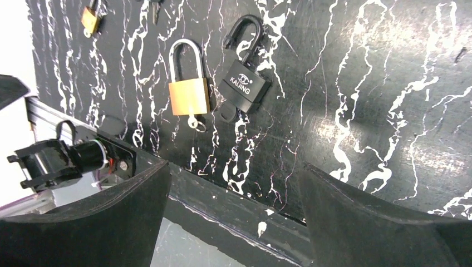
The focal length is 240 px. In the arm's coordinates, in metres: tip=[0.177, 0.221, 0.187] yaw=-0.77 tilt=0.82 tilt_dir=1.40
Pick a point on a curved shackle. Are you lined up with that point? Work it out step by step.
Curved shackle: pixel (182, 41)
Where the gripper would land, going straight down: (301, 122)
Error right in the image ≈ -0.173 m
Error up in the image ≈ 0.107 m
Image right, in the arm's axes = (cos(yaw), sin(yaw)) = (cos(-0.77), sin(-0.77)) = (0.718, -0.696)
Image up, in the arm's axes = (-sin(yaw), cos(yaw)) = (0.696, 0.718)
Move = error right × image right + error up × image up = -0.173 × (0.718, -0.696) + 0.107 × (0.696, 0.718) = (-0.050, 0.197) m
Target = tip + move = (0.177, 0.221) + (-0.050, 0.197) = (0.127, 0.418) m
Distance to move = √((-0.050)² + 0.197²) = 0.203 m
Lined up (within 0.02 m)? 0.203 ≥ 0.02, so no
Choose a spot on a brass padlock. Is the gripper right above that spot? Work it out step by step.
Brass padlock: pixel (189, 90)
Where the gripper would land, going straight down: (301, 122)
Error right in the image ≈ -0.159 m
Error up in the image ≈ 0.038 m
Image right, in the arm's axes = (cos(yaw), sin(yaw)) = (cos(-0.77), sin(-0.77)) = (0.718, -0.696)
Image up, in the arm's axes = (-sin(yaw), cos(yaw)) = (0.696, 0.718)
Move = error right × image right + error up × image up = -0.159 × (0.718, -0.696) + 0.038 × (0.696, 0.718) = (-0.088, 0.138) m
Target = tip + move = (0.177, 0.221) + (-0.088, 0.138) = (0.089, 0.359) m
Distance to move = √((-0.088)² + 0.138²) = 0.164 m
Lined up (within 0.02 m)? 0.164 ≥ 0.02, so no
